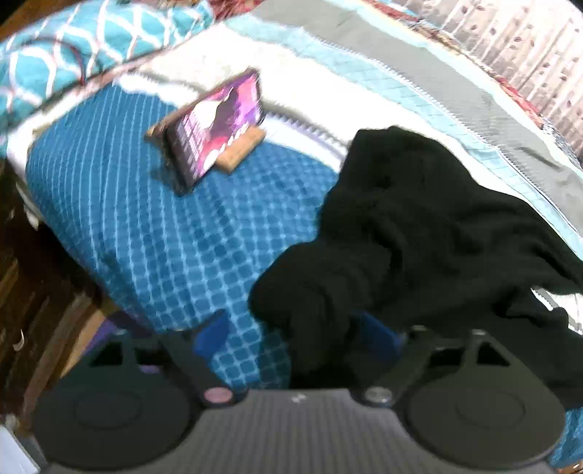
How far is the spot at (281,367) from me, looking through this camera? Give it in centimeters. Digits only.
18.4

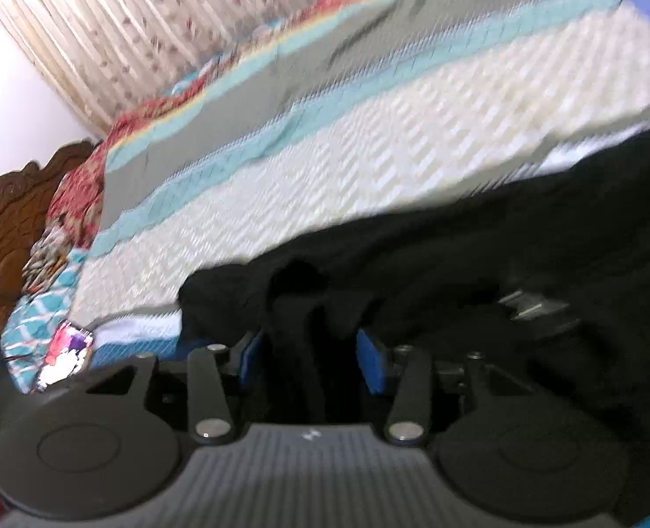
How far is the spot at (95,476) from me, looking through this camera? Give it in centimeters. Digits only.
3.6

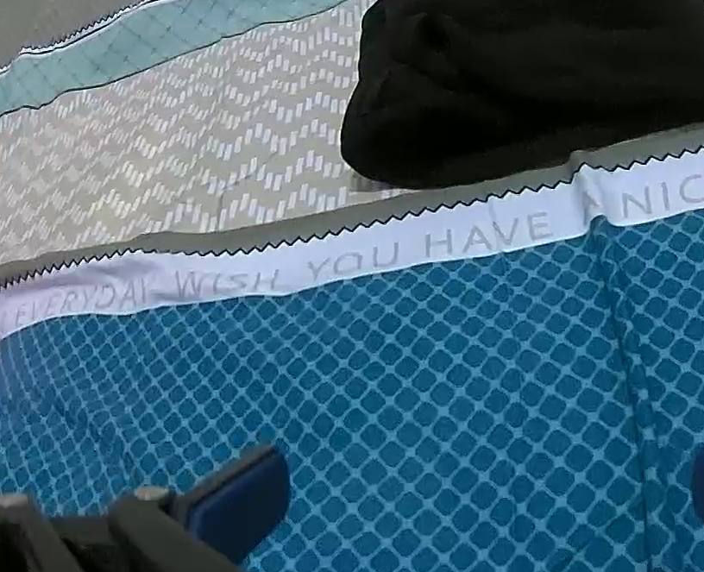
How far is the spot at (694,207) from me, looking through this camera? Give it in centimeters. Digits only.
29.7

